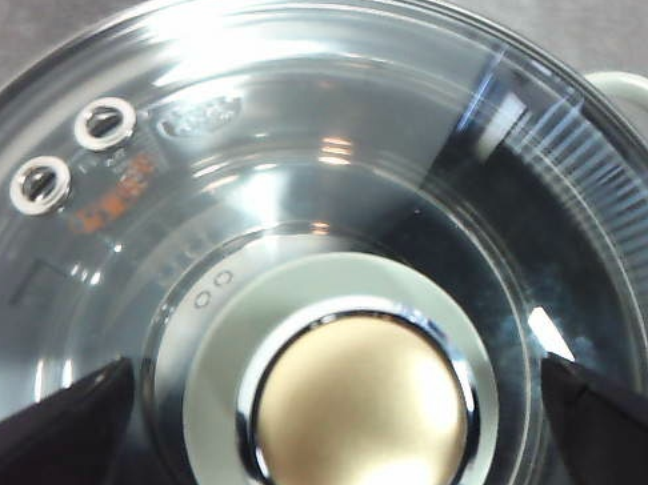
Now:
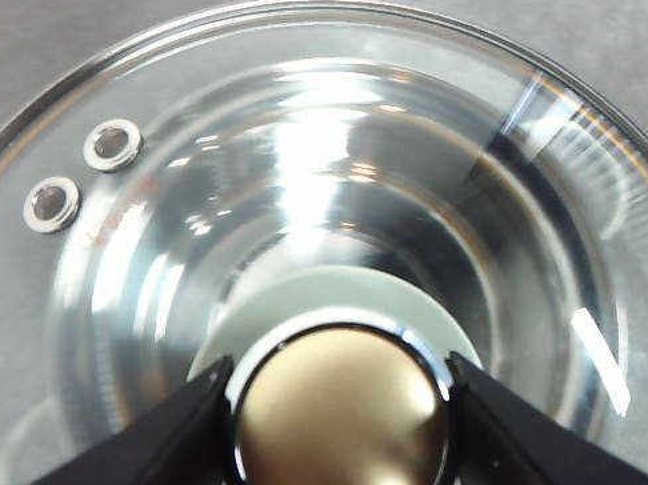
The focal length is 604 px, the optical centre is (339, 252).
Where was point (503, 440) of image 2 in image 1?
on the gripper
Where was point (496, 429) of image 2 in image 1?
on the gripper
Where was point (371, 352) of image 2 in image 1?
moved
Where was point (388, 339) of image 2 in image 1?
moved
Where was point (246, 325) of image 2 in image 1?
moved
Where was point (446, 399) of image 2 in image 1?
moved
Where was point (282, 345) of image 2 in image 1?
moved
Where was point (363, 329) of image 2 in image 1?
moved
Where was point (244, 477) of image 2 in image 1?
moved
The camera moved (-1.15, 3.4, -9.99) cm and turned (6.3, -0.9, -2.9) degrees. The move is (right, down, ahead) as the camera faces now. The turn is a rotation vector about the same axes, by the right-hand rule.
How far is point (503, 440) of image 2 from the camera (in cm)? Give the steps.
Same point in image 1: it moves with the camera, so can't triangulate
Depth by eye ≈ 9.4 cm
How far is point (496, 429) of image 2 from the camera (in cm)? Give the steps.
Same point in image 1: it moves with the camera, so can't triangulate
Depth by eye ≈ 9.6 cm
